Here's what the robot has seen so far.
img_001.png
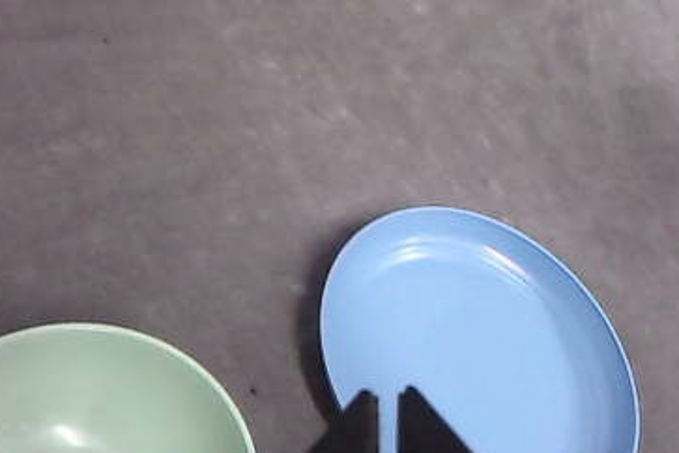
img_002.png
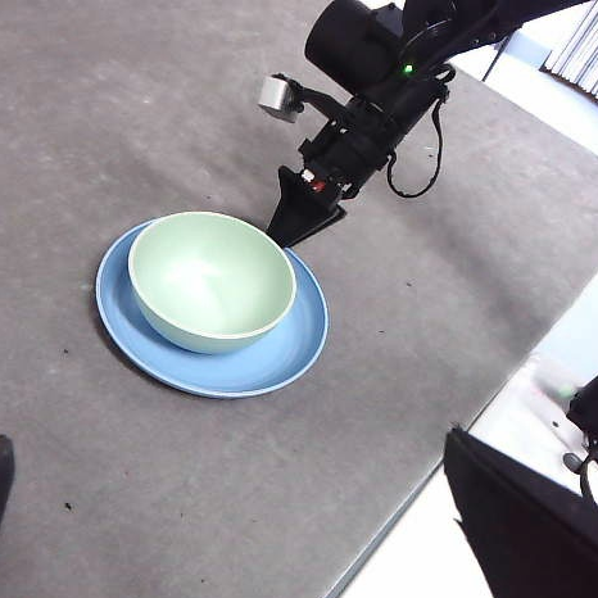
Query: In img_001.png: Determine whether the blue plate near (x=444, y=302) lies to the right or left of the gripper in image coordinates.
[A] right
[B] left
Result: [A] right
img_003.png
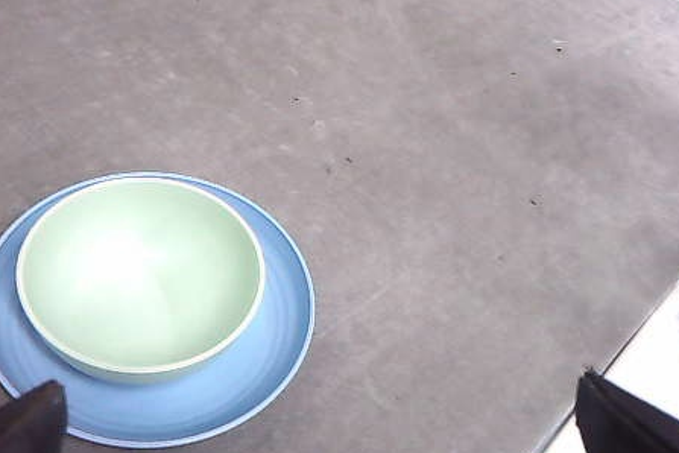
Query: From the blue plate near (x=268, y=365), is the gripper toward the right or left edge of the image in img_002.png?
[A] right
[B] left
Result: [B] left
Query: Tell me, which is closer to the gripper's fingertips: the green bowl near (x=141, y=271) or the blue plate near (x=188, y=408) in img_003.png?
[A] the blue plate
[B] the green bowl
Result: [A] the blue plate
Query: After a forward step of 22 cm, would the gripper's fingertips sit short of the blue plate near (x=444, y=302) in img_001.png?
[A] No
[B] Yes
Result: [B] Yes
